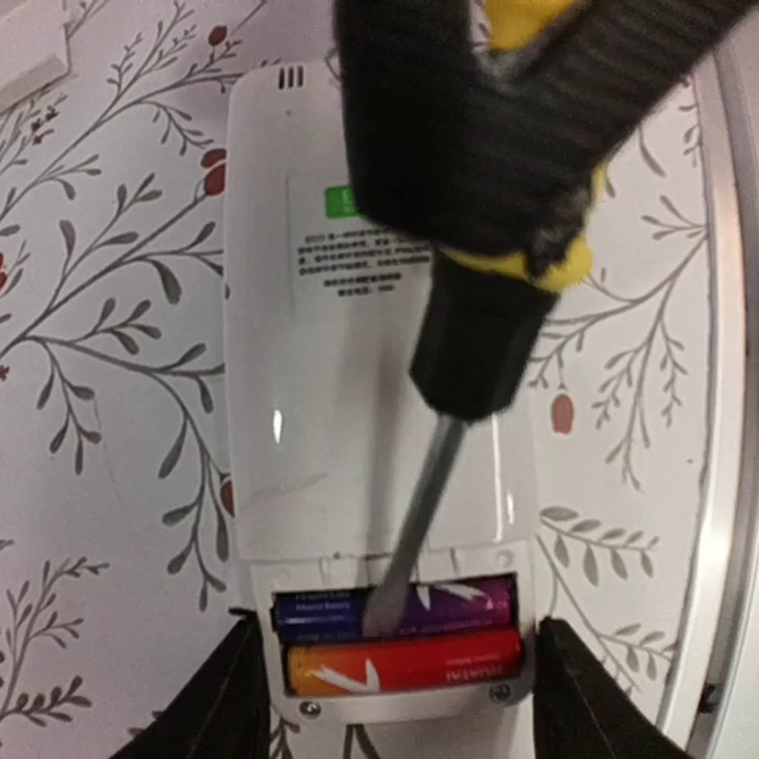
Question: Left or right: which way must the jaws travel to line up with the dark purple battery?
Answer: With respect to the fingers, the dark purple battery is located on the right.

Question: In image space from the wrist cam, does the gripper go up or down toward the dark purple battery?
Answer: The gripper, to aim squarely at the dark purple battery, must move in the image up.

